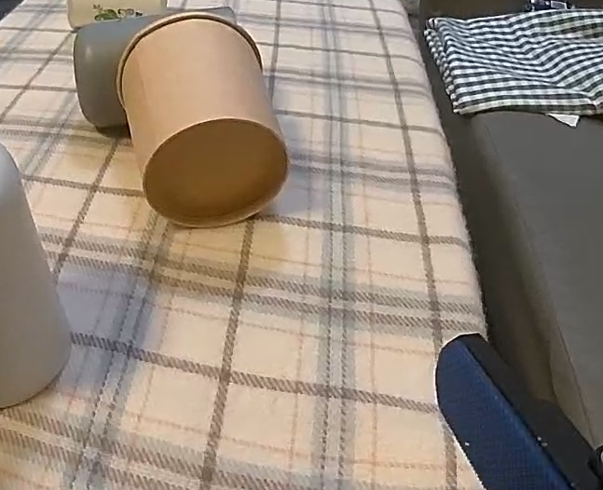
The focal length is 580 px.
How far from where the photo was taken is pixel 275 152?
0.275 metres

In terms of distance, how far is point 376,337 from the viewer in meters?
0.258

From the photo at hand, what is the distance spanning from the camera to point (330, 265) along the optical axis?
28.8cm

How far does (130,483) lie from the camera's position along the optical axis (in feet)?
0.650

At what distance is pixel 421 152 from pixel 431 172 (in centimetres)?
2.1

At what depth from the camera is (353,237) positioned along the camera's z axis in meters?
0.303

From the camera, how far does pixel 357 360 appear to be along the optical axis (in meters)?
0.249

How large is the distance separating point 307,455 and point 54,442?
0.325 ft

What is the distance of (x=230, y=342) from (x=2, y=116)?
24.6 centimetres

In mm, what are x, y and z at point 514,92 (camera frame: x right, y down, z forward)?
(330, -217, 810)

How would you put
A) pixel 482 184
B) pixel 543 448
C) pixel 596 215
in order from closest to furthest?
pixel 543 448 < pixel 596 215 < pixel 482 184

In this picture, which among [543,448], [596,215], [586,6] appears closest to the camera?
[543,448]

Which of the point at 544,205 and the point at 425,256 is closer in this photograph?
the point at 425,256

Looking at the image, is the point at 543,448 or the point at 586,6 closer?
the point at 543,448

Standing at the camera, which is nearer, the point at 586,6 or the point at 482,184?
the point at 482,184

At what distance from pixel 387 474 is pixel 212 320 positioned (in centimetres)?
10.3

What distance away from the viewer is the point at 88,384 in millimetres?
226

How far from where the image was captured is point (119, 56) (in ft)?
1.022

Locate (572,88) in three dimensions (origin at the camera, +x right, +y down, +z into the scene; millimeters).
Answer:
(432, -226, 806)

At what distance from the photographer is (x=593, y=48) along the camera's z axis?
0.850m

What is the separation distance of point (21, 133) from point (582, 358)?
52.5cm

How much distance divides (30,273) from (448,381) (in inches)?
5.90

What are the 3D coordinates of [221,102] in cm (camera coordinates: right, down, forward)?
(-3.6, -6.5, 25.6)
